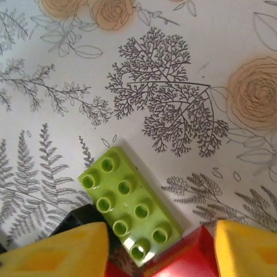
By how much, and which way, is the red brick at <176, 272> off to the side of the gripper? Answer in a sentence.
Centering the tool tip on the red brick at <176, 272> calls for a sideways translation of 0.7 cm to the right.
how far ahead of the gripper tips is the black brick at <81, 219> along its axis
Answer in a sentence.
Counting only the direction the gripper points, the black brick at <81, 219> is ahead of the jaw tips by 3.3 cm.
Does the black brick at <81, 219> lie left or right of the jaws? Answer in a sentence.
Relative to my fingers, the black brick at <81, 219> is on my left.
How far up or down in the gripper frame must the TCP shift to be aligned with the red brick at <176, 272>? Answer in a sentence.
To line the gripper up with the red brick at <176, 272> in its own frame, it must move 2.9 cm down.
